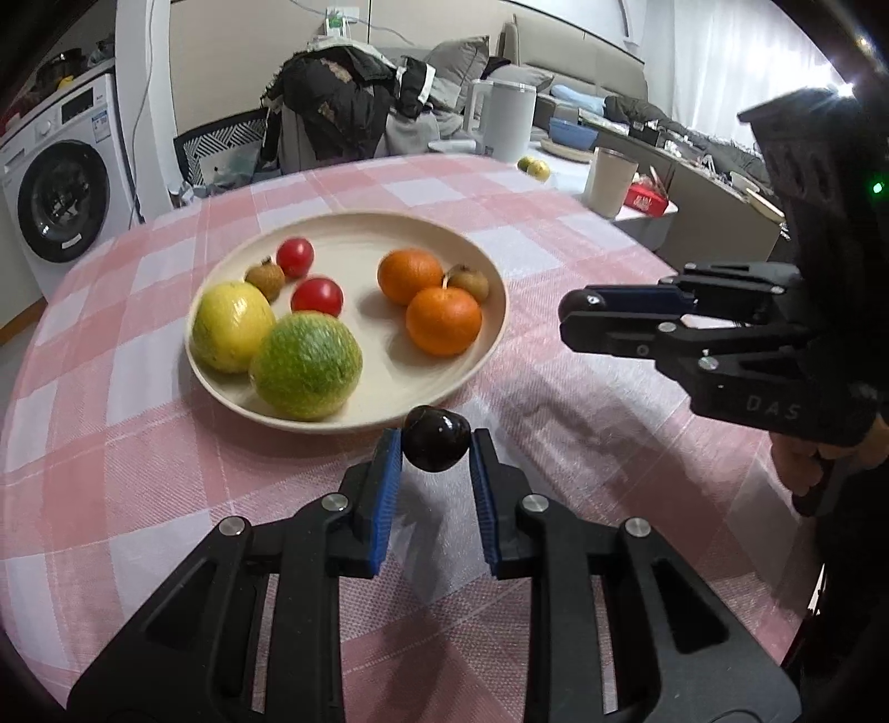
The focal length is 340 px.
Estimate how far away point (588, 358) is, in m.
0.23
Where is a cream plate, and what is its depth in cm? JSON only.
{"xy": [489, 345], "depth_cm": 20.2}
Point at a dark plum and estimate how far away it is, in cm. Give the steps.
Pixel: (436, 439)
Endpoints: (424, 471), (445, 409)
Span in the image = √((445 - 424)² + (471 - 409)²) = 65 px
Actual span ≈ 2.5 cm
Distance from the camera = focal length · actual span / span in the image = 340 · 2.5 / 65 = 13.1 cm
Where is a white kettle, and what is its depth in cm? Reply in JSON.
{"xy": [505, 119], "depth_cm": 80.4}
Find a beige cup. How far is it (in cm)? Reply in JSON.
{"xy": [611, 181], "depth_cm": 63.2}
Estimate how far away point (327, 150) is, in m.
1.08
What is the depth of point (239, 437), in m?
0.17
